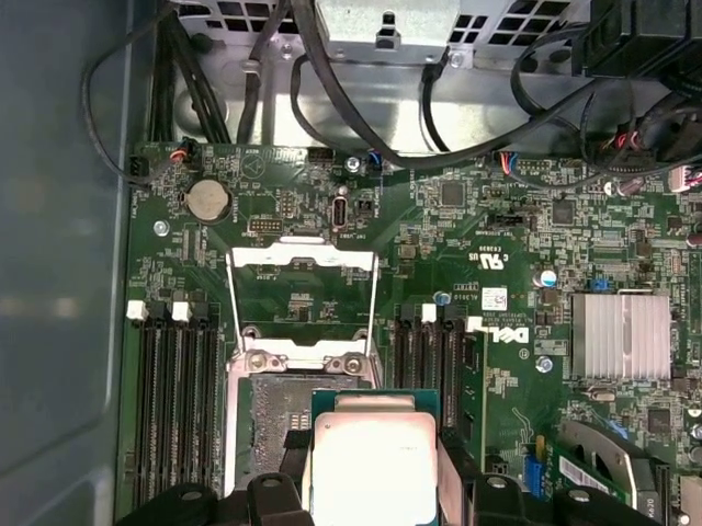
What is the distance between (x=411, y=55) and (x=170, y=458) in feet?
0.68

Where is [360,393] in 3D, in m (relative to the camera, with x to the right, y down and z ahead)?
(0.004, 0.045, 0.154)

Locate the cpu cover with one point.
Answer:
(302, 255)

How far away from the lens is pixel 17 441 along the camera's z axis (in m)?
0.15

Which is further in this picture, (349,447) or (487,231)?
(487,231)

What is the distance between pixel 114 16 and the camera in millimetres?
200

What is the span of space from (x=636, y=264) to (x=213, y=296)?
0.22 metres

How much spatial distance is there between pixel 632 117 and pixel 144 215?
0.25 meters

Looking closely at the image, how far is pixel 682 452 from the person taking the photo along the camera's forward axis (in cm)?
22.1

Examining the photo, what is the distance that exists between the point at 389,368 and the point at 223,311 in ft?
0.29

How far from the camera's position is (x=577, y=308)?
217 millimetres

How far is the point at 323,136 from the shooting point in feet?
0.73

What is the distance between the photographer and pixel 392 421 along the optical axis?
0.15 meters

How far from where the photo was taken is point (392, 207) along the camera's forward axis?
0.22 m

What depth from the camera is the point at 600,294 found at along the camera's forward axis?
0.696ft

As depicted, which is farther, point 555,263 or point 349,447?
point 555,263

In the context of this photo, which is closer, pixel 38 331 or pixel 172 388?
pixel 38 331

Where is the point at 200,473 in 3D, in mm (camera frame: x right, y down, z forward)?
(-72, 100, 210)
